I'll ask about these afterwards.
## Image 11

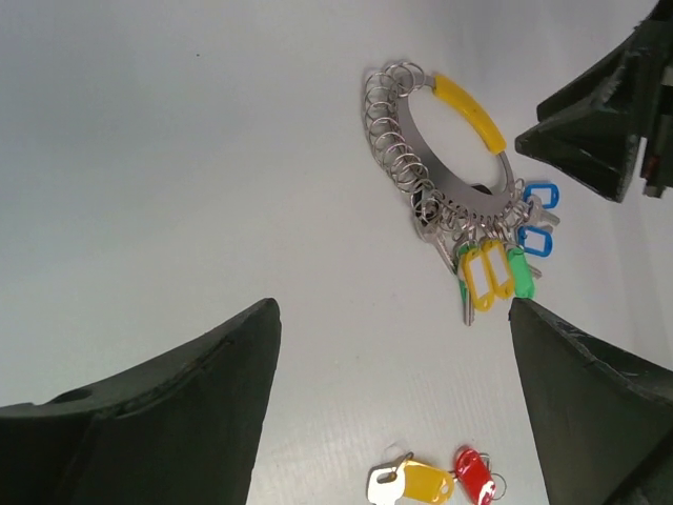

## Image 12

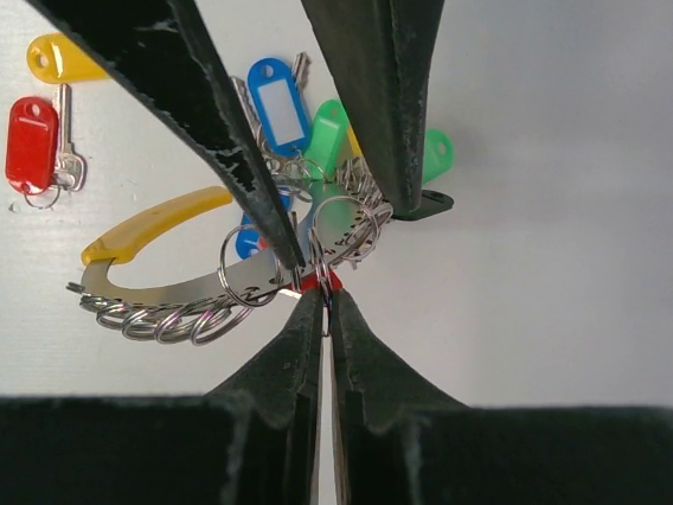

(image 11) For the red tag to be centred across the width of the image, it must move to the left.
